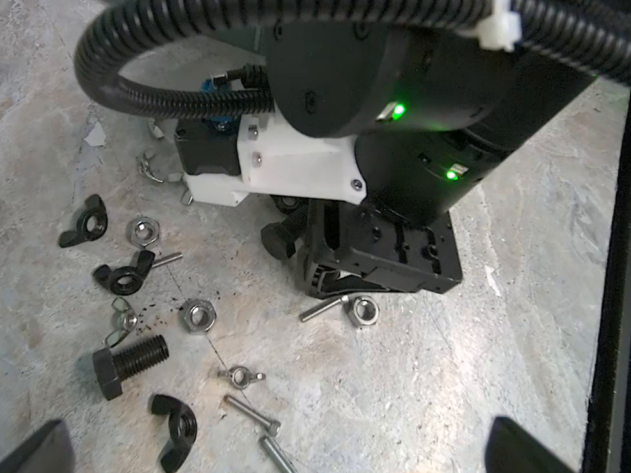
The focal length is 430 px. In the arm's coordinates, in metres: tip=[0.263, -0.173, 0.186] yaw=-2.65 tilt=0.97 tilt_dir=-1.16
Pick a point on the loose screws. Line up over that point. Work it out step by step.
Loose screws: pixel (281, 466)
Spot straight below the gripper: (246, 433)
Error right in the picture: about 0.021 m
Error up in the picture: about -0.017 m
Picture right, in the arm's axes = (cos(yaw), sin(yaw)) = (cos(-2.65), sin(-2.65)) = (-0.882, -0.472)
Picture up, in the arm's axes = (-sin(yaw), cos(yaw)) = (0.472, -0.882)
Move = error right * picture right + error up * picture up = 0.021 * (-0.882, -0.472) + (-0.017) * (0.472, -0.882) = (-0.027, 0.005) m
Target = tip + move = (0.263, -0.173) + (-0.027, 0.005) = (0.236, -0.168) m
Distance to move = sqrt((-0.027)^2 + 0.005^2) = 0.027 m
Already lined up (within 0.02 m)? 0.027 >= 0.02, so no
